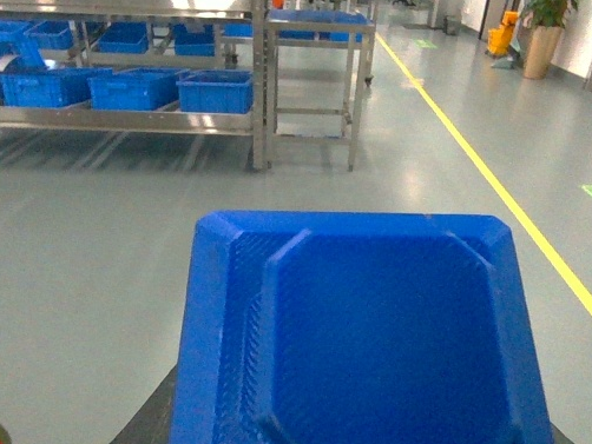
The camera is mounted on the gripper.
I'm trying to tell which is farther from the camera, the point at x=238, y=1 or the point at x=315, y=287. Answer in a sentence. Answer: Of the point at x=238, y=1 and the point at x=315, y=287, the more remote from the camera is the point at x=238, y=1.
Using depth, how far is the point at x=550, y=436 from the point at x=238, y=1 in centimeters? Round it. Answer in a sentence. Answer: The distance of the point at x=550, y=436 from the point at x=238, y=1 is about 233 cm.
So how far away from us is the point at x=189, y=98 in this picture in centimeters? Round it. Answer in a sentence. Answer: From the viewpoint of this photo, the point at x=189, y=98 is 241 cm away.
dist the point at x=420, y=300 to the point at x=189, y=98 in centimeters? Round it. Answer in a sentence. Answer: The Euclidean distance from the point at x=420, y=300 to the point at x=189, y=98 measures 249 cm.
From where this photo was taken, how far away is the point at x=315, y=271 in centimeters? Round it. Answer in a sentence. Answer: The point at x=315, y=271 has a depth from the camera of 6 cm.
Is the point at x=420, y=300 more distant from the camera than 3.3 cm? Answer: Yes
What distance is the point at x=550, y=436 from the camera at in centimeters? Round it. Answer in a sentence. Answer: The point at x=550, y=436 is at a depth of 6 cm.
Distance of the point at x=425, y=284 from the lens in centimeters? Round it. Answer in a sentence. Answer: From the lens, the point at x=425, y=284 is about 6 cm away.
